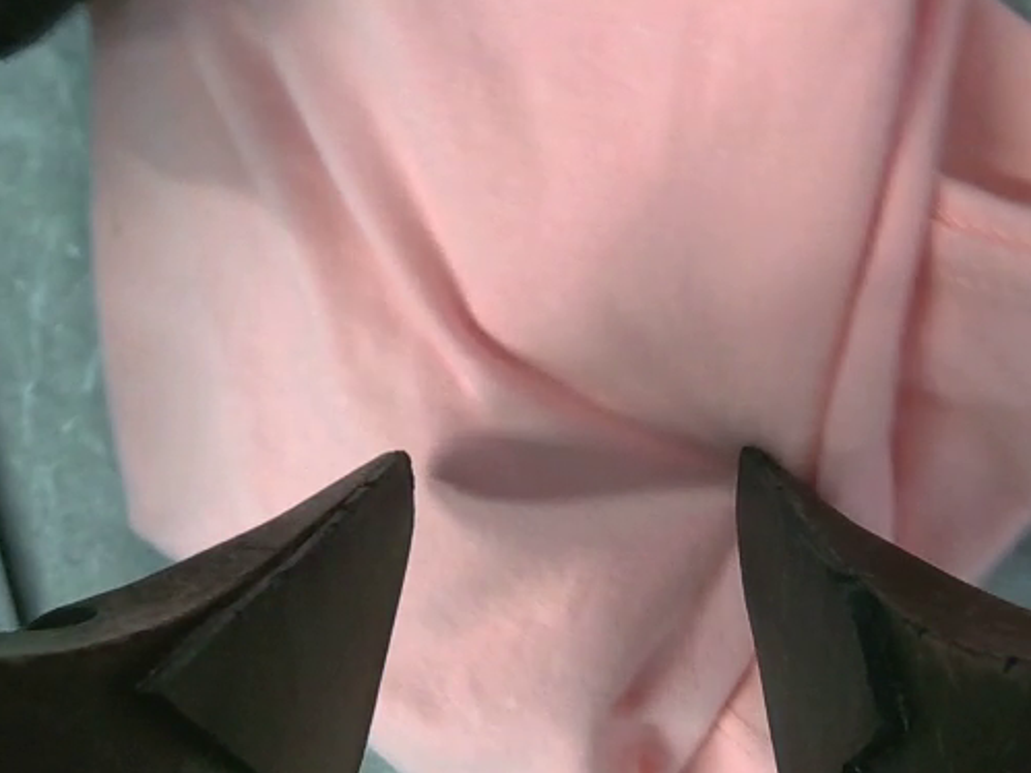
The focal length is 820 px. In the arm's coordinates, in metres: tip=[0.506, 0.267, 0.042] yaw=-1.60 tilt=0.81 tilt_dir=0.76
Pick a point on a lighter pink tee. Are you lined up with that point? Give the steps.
Lighter pink tee: at (569, 191)
Where the gripper would land, going straight down: (572, 472)
Error right in the image ≈ 0.002 m
Error up in the image ≈ 0.051 m
Image right, in the arm's axes = (cos(yaw), sin(yaw)) = (cos(-1.60), sin(-1.60)) = (-0.029, -1.000)
Image up, in the arm's axes = (-sin(yaw), cos(yaw)) = (1.000, -0.029)
Move = error right · image right + error up · image up = 0.002 · (-0.029, -1.000) + 0.051 · (1.000, -0.029) = (0.051, -0.003) m
New position = tip + move = (0.506, 0.267) + (0.051, -0.003) = (0.557, 0.264) m
Distance to move = √(0.051² + (-0.003)²) = 0.051 m
Lined up (within 0.02 m)? 0.051 ≥ 0.02, so no
